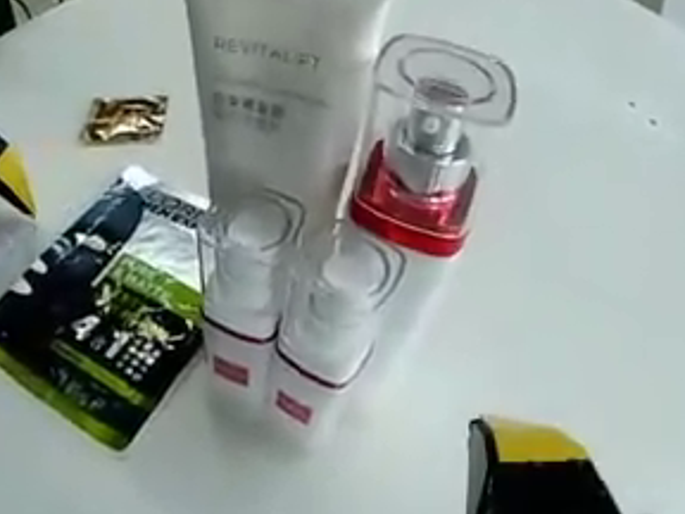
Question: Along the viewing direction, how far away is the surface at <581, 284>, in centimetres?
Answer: 31

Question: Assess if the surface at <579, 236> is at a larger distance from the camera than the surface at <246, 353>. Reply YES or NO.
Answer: YES

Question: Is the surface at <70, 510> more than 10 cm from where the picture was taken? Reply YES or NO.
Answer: YES

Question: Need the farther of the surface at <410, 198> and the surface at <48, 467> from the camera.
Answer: surface at <48, 467>

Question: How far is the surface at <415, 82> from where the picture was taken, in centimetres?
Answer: 12

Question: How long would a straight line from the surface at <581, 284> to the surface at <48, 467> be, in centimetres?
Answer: 32

